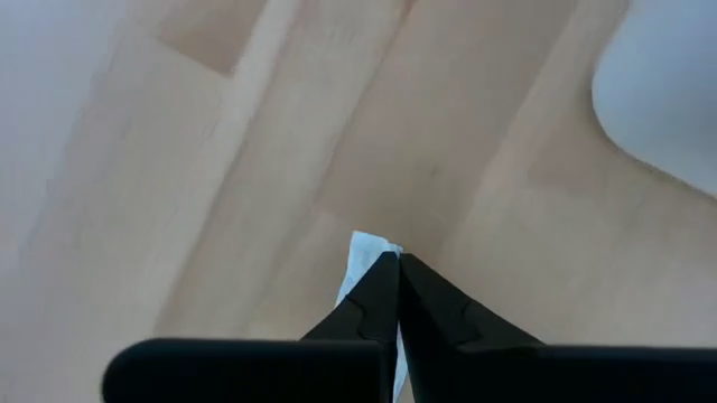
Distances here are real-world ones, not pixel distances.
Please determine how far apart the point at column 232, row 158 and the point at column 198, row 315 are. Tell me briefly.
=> Looks like 0.058 meters.
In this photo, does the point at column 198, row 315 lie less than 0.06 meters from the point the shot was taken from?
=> No
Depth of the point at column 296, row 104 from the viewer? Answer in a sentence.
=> I'd estimate 0.125 meters.
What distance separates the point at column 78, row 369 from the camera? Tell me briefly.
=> Looks like 0.135 meters.
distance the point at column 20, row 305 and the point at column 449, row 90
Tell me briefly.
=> Around 0.178 meters, point to point.
